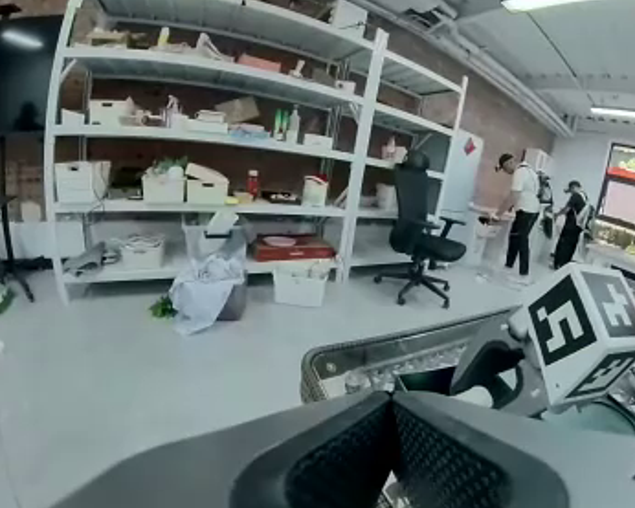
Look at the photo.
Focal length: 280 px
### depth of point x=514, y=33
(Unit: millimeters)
It's roughly 2064 millimeters from the lens.

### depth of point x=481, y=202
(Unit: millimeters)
It's roughly 3693 millimeters from the lens.

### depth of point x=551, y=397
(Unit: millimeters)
It's roughly 128 millimeters from the lens.

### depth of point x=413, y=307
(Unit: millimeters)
It's roughly 1990 millimeters from the lens.

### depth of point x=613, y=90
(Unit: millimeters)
It's roughly 1838 millimeters from the lens.

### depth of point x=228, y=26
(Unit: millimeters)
It's roughly 1681 millimeters from the lens.

